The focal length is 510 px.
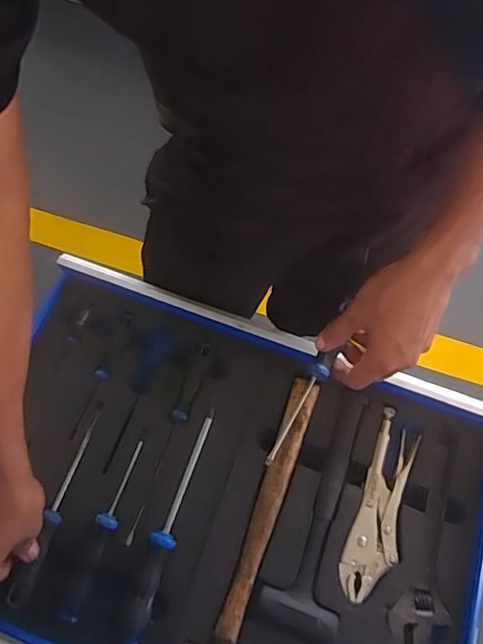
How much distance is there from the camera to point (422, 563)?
0.595 metres

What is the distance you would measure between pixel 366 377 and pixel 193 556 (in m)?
0.283

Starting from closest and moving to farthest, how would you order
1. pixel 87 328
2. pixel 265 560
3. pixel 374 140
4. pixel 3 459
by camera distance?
pixel 374 140, pixel 3 459, pixel 265 560, pixel 87 328

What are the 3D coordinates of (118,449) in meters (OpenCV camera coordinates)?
(-0.147, 0.150, 0.615)

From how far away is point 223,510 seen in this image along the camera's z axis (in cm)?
59.8

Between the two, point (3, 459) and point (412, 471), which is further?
point (412, 471)

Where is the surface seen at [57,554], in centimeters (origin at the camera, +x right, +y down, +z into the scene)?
(-19.9, 25.0, 56.7)

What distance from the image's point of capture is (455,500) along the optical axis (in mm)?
616

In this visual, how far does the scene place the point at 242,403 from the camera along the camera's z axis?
2.104 feet

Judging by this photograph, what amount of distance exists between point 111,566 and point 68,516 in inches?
2.83

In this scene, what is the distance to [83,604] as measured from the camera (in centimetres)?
55.3

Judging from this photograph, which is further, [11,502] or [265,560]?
[265,560]

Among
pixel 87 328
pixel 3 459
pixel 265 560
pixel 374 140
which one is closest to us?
pixel 374 140

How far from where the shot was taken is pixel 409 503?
0.613 m

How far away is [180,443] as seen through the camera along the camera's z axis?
24.50 inches

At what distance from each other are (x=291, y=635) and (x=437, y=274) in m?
0.411

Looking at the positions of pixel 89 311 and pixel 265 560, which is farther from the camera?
pixel 89 311

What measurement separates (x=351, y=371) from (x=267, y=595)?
0.265 metres

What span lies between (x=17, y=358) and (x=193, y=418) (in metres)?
0.260

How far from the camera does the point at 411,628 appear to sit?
0.570 metres

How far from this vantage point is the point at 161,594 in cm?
56.4

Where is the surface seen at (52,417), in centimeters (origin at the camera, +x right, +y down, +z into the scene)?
(-22.8, 11.5, 62.2)

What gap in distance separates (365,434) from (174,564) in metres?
0.266
